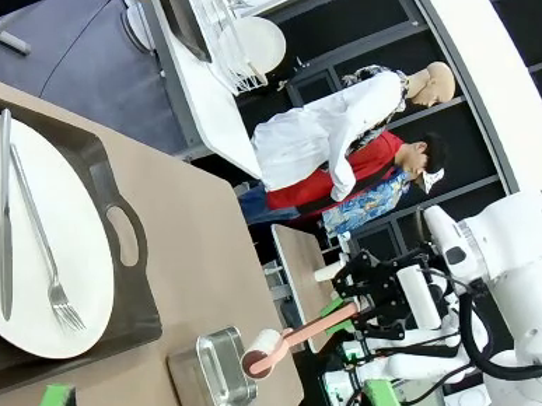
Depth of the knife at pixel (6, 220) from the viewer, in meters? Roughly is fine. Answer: approx. 0.43 m
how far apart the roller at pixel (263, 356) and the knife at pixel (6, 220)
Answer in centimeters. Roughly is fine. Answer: approx. 38 cm
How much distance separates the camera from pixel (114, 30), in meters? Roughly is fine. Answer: approx. 3.35 m
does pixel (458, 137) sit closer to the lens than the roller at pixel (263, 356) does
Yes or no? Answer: no
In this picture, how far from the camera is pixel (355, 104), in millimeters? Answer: approx. 1869 mm
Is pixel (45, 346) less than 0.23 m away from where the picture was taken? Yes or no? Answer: no
